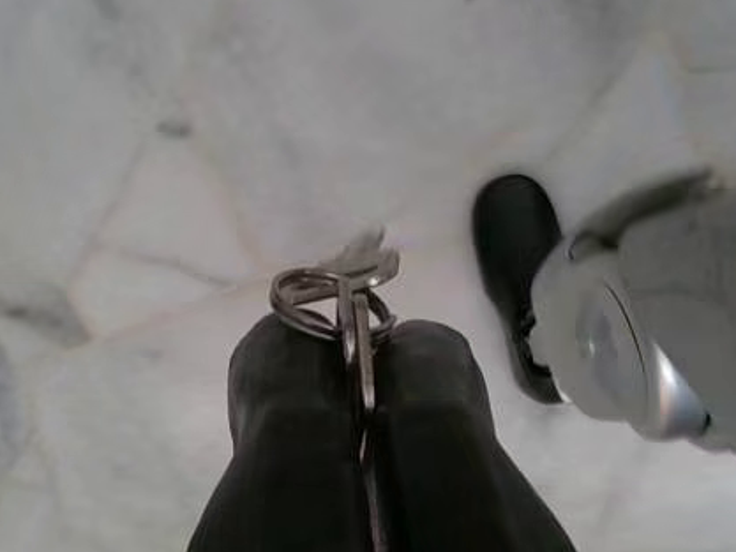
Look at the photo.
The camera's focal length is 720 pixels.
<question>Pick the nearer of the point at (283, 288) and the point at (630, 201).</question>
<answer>the point at (283, 288)</answer>
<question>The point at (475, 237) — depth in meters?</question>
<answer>about 0.613 meters</answer>
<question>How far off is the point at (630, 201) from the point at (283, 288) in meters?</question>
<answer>about 0.198 meters</answer>
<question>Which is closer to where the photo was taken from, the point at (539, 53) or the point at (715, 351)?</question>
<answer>the point at (715, 351)</answer>
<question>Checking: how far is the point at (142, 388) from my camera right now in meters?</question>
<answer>about 0.663 meters</answer>
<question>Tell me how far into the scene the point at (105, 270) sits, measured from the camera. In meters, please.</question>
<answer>about 0.644 meters</answer>
